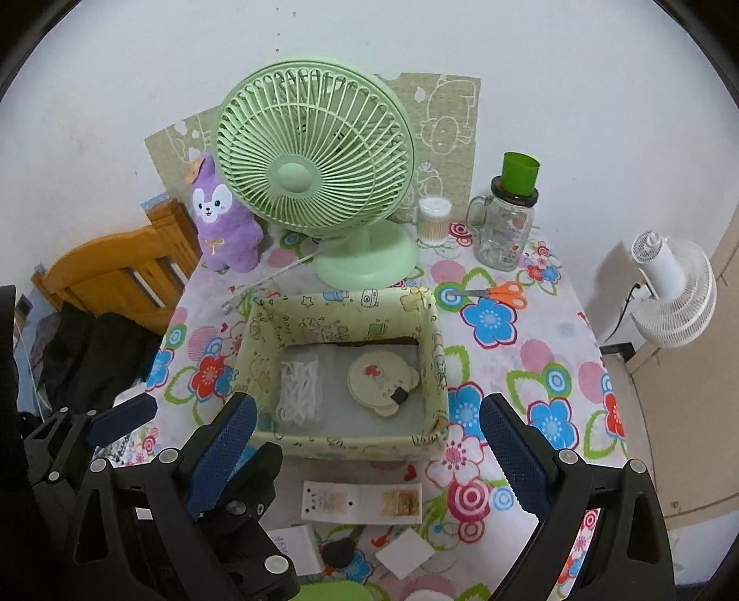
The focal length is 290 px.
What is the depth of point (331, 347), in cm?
35.8
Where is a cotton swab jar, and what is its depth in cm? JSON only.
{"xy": [434, 209], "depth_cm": 42.2}
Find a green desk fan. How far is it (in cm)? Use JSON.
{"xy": [314, 140], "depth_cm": 20.6}
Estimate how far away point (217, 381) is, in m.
0.35
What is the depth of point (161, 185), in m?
0.42
